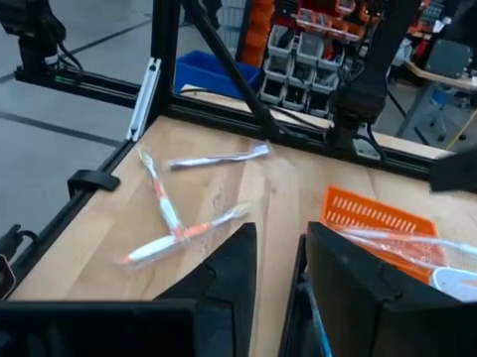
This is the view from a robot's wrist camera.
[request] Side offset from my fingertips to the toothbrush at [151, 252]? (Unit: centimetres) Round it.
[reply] Left by 12 centimetres.
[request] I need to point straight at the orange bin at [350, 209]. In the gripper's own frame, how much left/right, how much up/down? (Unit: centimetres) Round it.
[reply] Right by 13 centimetres, down by 14 centimetres.
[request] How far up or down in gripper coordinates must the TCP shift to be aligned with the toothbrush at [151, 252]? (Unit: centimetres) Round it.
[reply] Down by 14 centimetres.
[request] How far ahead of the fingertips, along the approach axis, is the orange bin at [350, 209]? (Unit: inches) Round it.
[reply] About 12 inches.
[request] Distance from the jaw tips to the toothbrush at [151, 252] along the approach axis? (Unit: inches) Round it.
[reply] About 8 inches.
